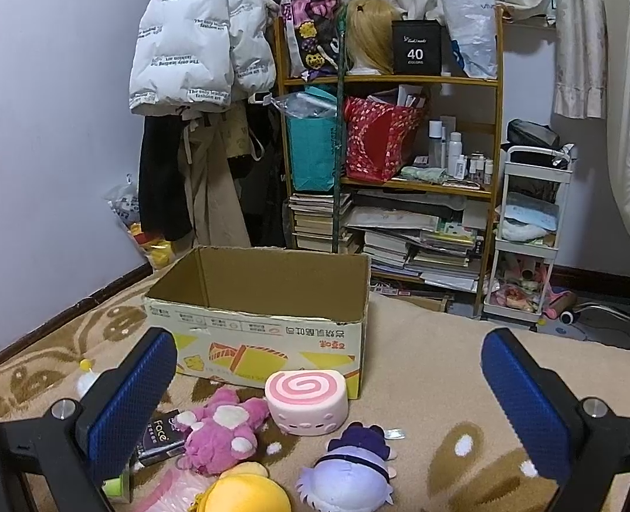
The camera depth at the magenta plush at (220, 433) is 0.292 m.
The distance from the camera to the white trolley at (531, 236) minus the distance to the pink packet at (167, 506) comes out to 0.654 m.
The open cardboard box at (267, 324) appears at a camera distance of 0.351 m.
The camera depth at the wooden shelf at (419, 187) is 1.042 m.
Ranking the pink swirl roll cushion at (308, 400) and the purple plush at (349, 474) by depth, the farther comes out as the pink swirl roll cushion.
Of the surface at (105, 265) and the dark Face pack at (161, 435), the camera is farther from the surface at (105, 265).
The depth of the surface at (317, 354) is 0.360 m.
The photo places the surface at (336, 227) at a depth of 1.116 m.
